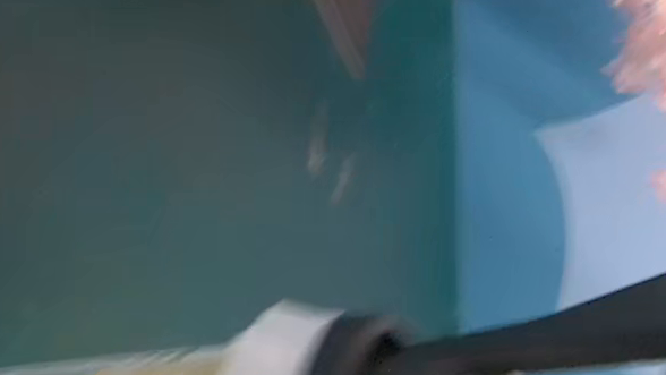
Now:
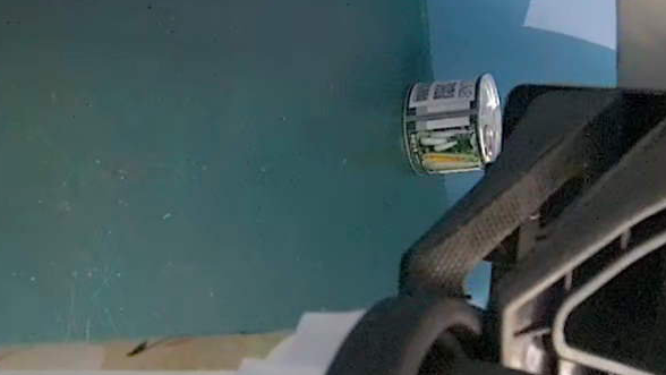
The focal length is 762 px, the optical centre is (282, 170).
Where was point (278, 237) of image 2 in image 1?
out of view
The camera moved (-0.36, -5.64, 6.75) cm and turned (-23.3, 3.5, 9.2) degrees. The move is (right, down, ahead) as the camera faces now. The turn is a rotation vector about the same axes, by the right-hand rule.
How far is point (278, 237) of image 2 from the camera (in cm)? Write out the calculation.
Same point in image 1: out of view, so can't triangulate
Depth ~ 39.0 cm
